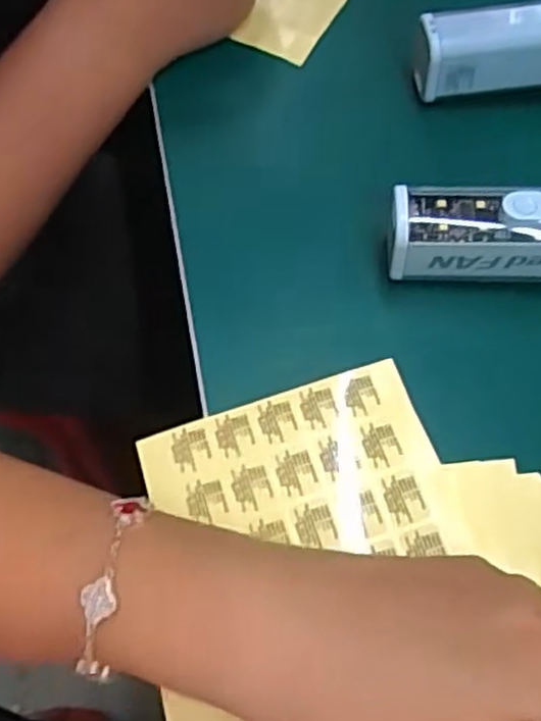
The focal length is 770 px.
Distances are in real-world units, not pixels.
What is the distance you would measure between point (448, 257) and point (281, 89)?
0.460ft

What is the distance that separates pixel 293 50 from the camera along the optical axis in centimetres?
38.6

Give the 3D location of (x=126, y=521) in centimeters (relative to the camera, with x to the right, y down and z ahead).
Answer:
(-3.9, 4.4, 21.8)

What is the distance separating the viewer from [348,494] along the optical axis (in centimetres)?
28.1

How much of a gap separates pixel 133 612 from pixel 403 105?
309 mm

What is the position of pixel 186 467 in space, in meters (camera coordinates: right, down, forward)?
(-0.030, 0.039, 0.288)

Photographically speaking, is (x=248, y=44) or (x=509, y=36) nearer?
(x=509, y=36)

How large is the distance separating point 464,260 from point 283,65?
0.153m

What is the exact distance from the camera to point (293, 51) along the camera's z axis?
0.386 m

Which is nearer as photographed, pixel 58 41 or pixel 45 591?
pixel 45 591

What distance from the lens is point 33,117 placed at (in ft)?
1.130

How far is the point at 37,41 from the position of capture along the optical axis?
342 millimetres

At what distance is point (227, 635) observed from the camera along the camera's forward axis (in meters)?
0.194

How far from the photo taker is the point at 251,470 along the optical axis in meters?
0.287

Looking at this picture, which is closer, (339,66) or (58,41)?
(58,41)

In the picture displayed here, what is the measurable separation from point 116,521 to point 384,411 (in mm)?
121

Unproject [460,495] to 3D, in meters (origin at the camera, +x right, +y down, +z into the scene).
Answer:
(0.071, 0.050, 0.285)

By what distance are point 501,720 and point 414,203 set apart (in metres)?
0.197

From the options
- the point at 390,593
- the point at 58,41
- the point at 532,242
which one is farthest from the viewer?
the point at 58,41

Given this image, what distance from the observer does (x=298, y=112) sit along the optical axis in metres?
0.388

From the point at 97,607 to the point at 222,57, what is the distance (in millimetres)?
284

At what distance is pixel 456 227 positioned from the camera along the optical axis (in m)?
0.299

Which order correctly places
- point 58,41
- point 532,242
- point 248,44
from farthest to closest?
point 248,44 → point 58,41 → point 532,242
